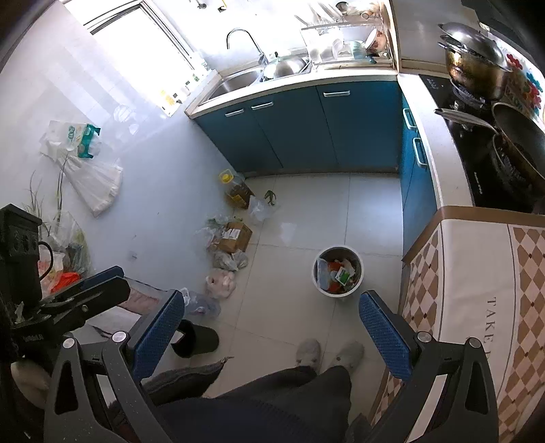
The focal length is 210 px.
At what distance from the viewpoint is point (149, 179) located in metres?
0.997

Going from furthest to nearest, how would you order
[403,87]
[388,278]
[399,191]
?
[399,191], [388,278], [403,87]

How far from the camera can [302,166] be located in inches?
57.69

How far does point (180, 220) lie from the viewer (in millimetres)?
1213

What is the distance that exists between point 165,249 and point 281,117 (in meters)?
1.015

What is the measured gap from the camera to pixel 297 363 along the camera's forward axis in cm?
98.7

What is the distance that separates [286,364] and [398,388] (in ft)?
2.672

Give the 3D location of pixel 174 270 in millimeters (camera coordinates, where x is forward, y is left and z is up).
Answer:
(1184, 584, -242)

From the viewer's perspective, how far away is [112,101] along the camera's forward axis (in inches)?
27.64

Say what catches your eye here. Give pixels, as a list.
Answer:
- bin [336,294]

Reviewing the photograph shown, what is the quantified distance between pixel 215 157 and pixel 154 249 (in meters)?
0.791

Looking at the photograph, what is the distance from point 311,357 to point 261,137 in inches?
52.36

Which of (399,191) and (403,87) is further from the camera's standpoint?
(399,191)

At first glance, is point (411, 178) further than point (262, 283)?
No

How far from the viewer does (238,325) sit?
127.0cm

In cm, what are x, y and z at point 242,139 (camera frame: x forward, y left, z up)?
(131.6, 19.0, 61.2)

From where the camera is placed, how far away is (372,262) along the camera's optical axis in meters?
1.097

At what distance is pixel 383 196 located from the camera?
4.028 ft
